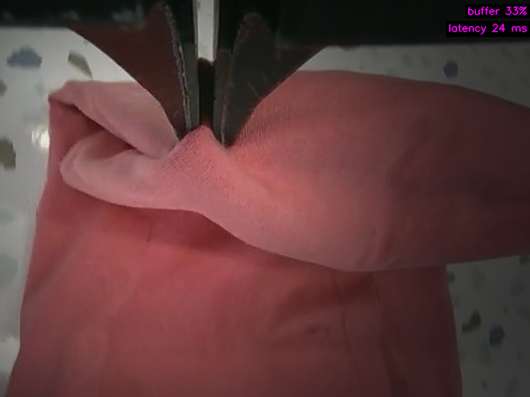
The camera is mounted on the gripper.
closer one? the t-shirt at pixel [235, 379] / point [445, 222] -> point [445, 222]
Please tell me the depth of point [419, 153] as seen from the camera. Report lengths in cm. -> 19.2 centimeters
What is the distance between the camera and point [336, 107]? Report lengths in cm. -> 16.7 centimeters
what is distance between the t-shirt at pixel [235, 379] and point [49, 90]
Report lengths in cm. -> 19.2 centimeters
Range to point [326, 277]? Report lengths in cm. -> 32.1 centimeters
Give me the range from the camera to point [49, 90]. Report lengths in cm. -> 28.3 centimeters
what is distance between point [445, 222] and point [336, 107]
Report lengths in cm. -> 7.1 centimeters
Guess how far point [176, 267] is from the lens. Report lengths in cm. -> 28.2 centimeters
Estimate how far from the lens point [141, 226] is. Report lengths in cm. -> 27.2 centimeters
